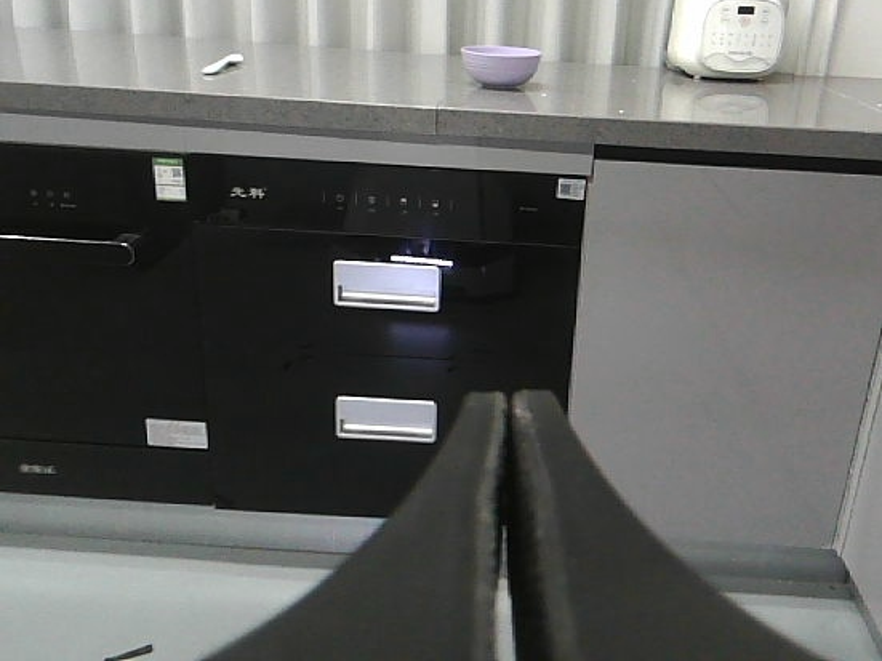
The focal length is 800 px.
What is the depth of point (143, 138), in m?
1.135
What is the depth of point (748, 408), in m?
1.262
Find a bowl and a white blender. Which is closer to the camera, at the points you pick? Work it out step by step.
Bowl: pixel (506, 68), depth: about 127.5 cm
White blender: pixel (727, 28), depth: about 144.9 cm
Comparison: 127.5 < 144.9
Answer: bowl
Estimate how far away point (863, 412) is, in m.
1.283
